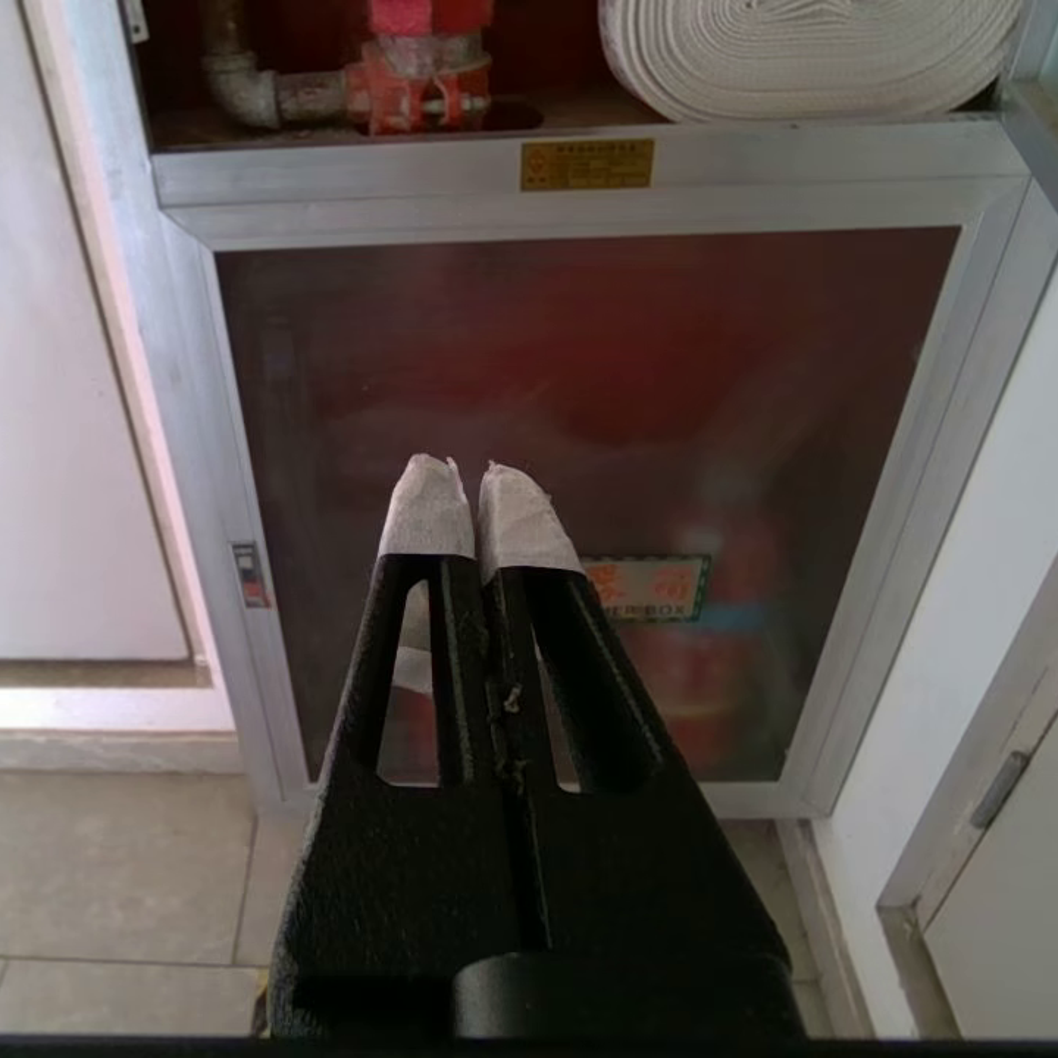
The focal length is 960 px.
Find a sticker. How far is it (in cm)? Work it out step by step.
Pixel: (565, 163)
Edge pixels: (523, 166), (652, 161)
Span in pixels = sqrt((652 - 523)**2 + (166 - 161)**2) = 129 px
Real span ~ 9.0 cm
Depth = focal length * real span / span in pixels = 960 * 9.0 / 129 = 67.0 cm
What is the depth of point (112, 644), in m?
1.328
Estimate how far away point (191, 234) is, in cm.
72.0
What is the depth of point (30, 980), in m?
1.210
